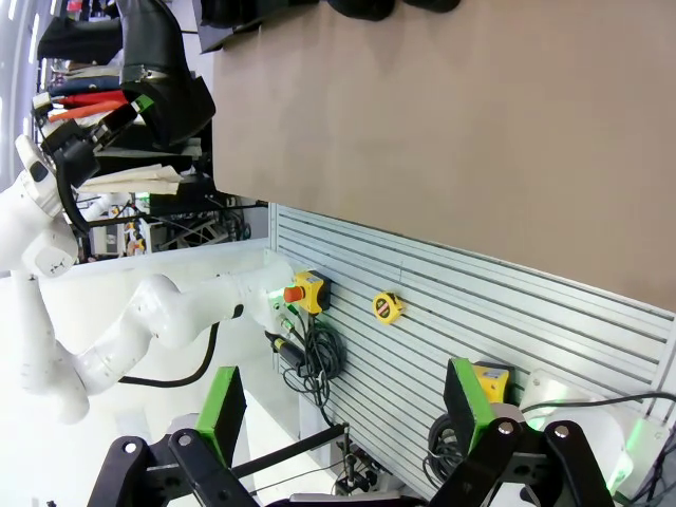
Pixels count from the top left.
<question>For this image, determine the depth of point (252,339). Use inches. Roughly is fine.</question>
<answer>89 in</answer>
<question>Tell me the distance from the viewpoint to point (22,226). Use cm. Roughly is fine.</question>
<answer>40 cm</answer>
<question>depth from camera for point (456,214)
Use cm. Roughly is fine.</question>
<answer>43 cm</answer>
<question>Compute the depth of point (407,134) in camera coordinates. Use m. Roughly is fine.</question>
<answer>0.47 m</answer>
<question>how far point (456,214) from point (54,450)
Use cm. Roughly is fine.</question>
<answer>221 cm</answer>
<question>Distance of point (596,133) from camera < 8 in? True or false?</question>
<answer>false</answer>
